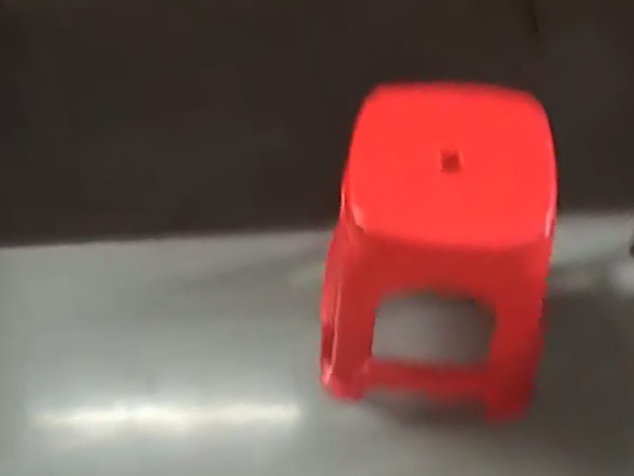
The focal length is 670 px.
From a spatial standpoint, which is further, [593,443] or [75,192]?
[75,192]

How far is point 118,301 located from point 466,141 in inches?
28.43

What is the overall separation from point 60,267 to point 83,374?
20.8 centimetres

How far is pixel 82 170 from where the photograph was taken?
163.0 centimetres

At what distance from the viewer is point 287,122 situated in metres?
1.67

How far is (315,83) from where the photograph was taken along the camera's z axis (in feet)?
5.26

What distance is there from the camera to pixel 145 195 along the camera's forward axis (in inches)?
67.71

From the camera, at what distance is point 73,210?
168.2 centimetres

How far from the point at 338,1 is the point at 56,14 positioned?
0.64m

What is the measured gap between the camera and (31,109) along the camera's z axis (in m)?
1.54

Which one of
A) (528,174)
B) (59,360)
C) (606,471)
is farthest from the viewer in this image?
(59,360)

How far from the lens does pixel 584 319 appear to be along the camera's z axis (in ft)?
3.62

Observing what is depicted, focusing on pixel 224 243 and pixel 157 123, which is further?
pixel 157 123

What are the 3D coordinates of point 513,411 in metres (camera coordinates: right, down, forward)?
(0.314, 0.277, 1.073)

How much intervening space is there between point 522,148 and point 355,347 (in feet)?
1.31

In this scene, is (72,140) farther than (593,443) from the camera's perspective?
Yes

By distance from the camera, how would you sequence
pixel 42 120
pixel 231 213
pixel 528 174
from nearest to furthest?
1. pixel 528 174
2. pixel 42 120
3. pixel 231 213

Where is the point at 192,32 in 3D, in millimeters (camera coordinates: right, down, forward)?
(-279, -460, 1505)

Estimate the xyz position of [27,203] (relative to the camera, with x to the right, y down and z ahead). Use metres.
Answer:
(-0.706, -0.084, 1.642)

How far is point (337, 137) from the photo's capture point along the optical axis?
1722 millimetres

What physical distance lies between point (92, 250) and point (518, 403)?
82.3 cm

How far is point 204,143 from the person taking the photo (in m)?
1.67

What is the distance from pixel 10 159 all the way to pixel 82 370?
617mm
